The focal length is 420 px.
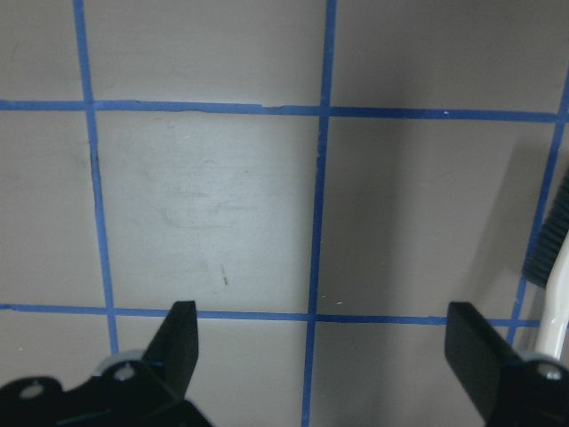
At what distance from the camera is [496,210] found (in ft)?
1.474

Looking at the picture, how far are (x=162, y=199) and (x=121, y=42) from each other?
161 mm

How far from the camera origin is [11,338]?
1.654 feet

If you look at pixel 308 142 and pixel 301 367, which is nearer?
pixel 308 142

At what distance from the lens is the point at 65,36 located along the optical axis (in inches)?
15.86

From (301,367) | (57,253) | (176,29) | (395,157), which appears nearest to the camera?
(176,29)

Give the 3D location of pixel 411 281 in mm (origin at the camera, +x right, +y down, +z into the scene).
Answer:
(137, 79, 476)

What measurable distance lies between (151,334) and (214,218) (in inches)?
6.66

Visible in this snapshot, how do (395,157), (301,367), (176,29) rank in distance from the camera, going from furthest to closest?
(301,367) → (395,157) → (176,29)

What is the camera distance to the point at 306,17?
39.5 centimetres

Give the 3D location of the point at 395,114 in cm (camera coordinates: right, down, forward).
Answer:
(10.5, -9.9, 42.1)

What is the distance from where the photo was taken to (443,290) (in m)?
0.479

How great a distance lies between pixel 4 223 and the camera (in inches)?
18.12

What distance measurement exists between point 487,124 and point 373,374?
0.320 meters

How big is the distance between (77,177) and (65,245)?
82 mm

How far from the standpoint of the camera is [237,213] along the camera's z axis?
454 mm

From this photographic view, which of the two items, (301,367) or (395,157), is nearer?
(395,157)

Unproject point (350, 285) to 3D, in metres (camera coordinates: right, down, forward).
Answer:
(0.068, 0.084, 0.478)

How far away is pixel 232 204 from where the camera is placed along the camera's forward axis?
451 millimetres

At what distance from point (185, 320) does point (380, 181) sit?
13.76 inches

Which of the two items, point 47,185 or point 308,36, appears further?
point 47,185

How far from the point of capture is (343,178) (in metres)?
0.441

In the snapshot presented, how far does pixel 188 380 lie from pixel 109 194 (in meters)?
0.373
